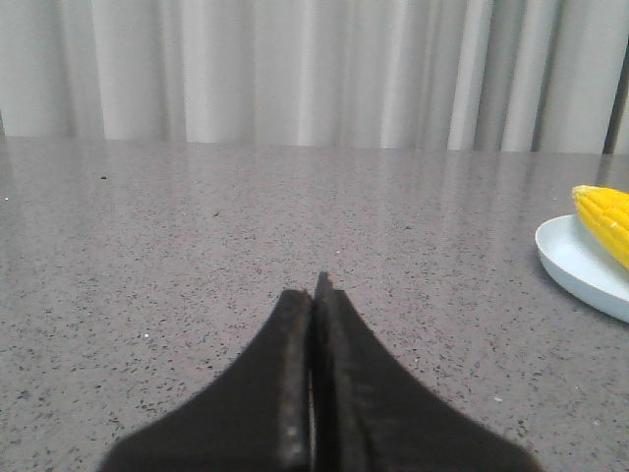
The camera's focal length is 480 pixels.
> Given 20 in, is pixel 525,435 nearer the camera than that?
yes
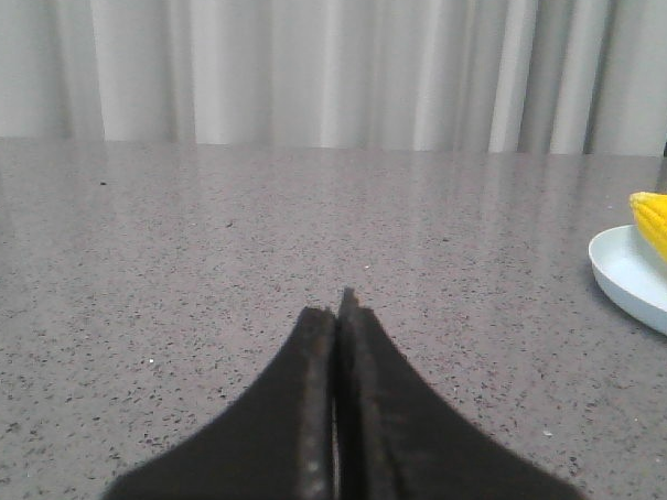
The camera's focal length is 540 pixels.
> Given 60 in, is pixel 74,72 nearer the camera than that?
yes
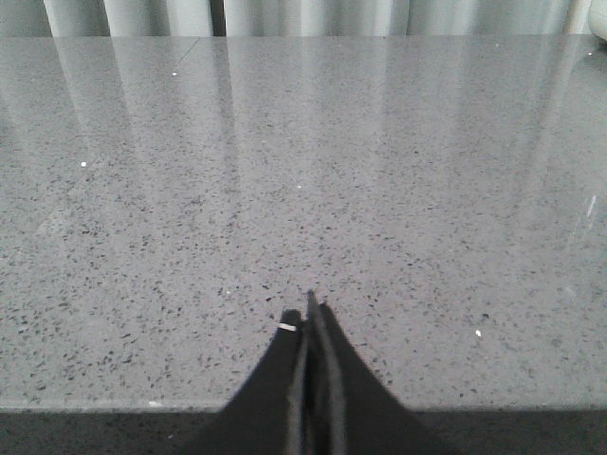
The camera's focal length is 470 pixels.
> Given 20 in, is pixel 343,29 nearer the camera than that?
no
